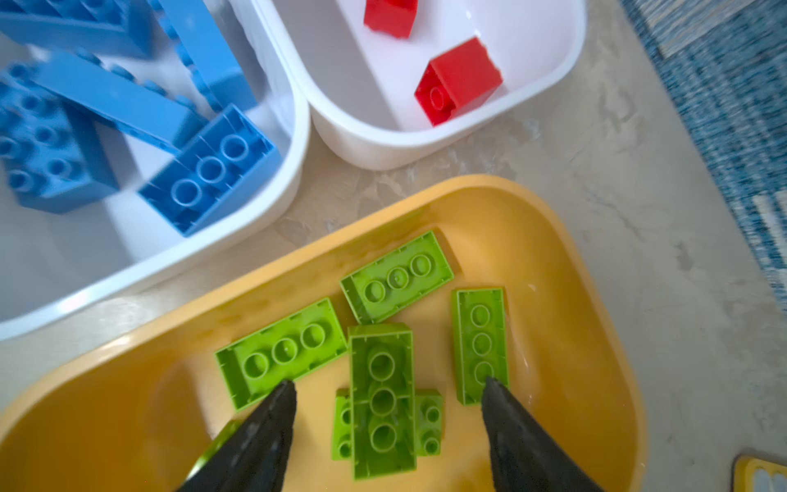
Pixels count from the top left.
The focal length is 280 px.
**Question:** For alignment with the green brick at (x=411, y=272), would you move the gripper left or right?
Options: left | right
**Answer:** right

**Question:** Give the up/down error between the gripper's forward axis and the blue brick at (x=228, y=161), measured in the wrist camera view.
Options: 0.057 m down | 0.057 m up
**Answer:** 0.057 m up

**Question:** How much farther forward along the approach axis is the red lego at (x=460, y=80) than the fingertips?
Options: 0.125 m | 0.030 m | 0.254 m | 0.061 m
**Answer:** 0.125 m

**Question:** the move, not forward, that aims the claw at the red lego at (x=460, y=80)?
Options: 0.045 m left / 0.093 m up | 0.045 m right / 0.093 m down | 0.045 m right / 0.093 m up | 0.045 m left / 0.093 m down
**Answer:** 0.045 m right / 0.093 m up

**Question:** What is the full left/right, up/down, forward/back move of the jaws toward the blue lego at (x=184, y=17)?
Options: 0.103 m right / 0.120 m up / 0.114 m forward | 0.103 m right / 0.120 m down / 0.114 m forward | 0.103 m left / 0.120 m up / 0.114 m forward | 0.103 m left / 0.120 m down / 0.114 m forward
**Answer:** 0.103 m left / 0.120 m up / 0.114 m forward

**Question:** Is the blue brick at (x=228, y=161) left or right of the gripper, and by how much?
Options: 0.084 m right | 0.084 m left
**Answer:** 0.084 m left

